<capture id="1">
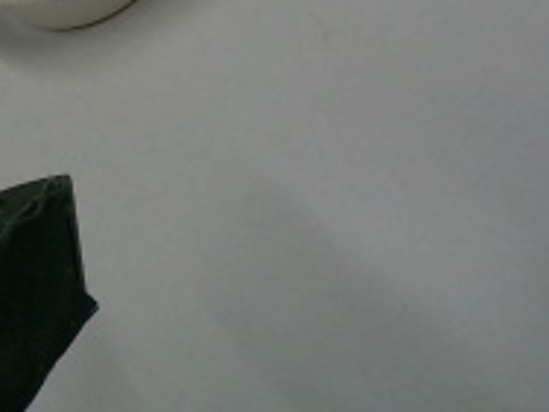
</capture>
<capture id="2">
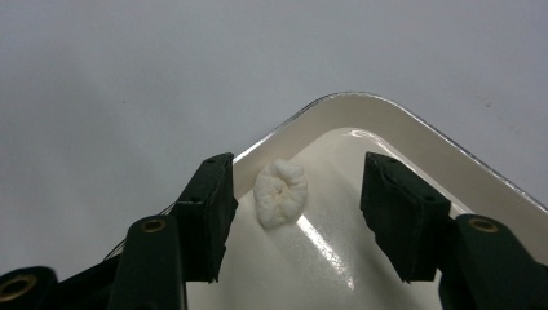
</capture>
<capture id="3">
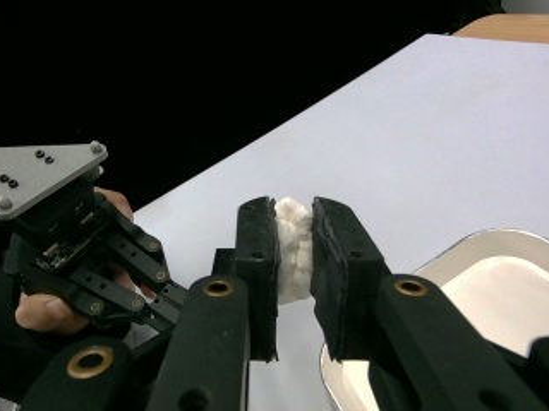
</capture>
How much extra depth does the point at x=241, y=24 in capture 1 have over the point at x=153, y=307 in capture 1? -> Approximately 35 mm.
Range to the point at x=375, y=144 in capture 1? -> Approximately 139 mm.
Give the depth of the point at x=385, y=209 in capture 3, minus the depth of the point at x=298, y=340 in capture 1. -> 196 mm.
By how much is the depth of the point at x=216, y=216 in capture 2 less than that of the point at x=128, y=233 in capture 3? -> 167 mm.
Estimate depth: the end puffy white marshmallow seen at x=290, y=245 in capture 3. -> Approximately 96 mm.
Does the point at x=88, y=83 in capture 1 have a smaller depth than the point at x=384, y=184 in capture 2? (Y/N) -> N.
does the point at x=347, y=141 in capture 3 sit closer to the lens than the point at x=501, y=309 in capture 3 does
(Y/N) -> N.
